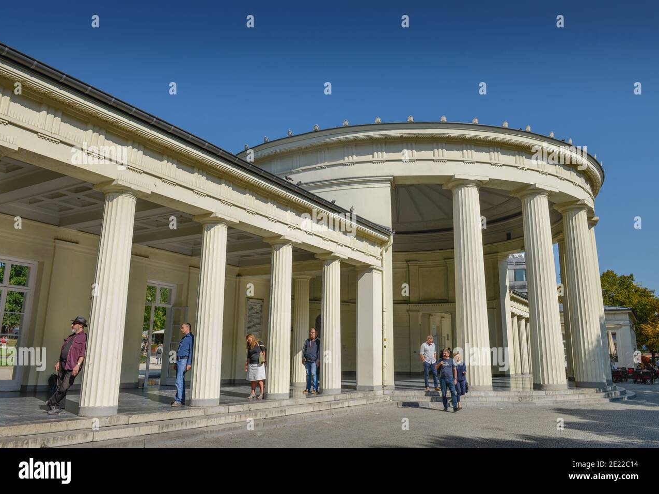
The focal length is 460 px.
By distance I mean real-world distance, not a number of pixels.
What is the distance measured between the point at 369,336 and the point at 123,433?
9403 millimetres

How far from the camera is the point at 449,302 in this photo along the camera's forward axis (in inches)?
1047

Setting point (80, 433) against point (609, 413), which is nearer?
point (80, 433)

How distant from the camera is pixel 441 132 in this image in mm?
17368

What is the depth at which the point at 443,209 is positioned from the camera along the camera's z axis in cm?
2583

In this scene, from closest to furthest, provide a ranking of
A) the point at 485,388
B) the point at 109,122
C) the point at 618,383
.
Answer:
the point at 109,122, the point at 485,388, the point at 618,383

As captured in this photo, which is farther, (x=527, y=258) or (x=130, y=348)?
(x=527, y=258)

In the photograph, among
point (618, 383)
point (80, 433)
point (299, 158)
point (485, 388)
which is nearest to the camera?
point (80, 433)

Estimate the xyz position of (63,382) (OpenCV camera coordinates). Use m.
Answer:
(-4.50, 2.30, 7.78)

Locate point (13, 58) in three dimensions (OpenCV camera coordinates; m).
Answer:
(-4.45, -2.67, 6.47)

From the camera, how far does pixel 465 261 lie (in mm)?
16370

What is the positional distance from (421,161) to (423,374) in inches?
536

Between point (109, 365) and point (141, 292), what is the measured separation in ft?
21.9

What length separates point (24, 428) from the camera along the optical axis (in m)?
6.25

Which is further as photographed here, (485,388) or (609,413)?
(485,388)

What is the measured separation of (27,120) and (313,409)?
324 inches

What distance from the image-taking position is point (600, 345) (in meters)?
18.0

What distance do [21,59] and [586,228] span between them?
19897 millimetres

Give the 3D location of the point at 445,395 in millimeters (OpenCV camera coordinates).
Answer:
(3234, 4114, 12773)

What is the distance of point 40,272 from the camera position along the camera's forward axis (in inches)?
463

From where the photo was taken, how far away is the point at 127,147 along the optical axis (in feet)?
27.1

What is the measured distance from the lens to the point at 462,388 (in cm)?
1327

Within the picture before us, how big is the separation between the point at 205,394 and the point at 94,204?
5320mm
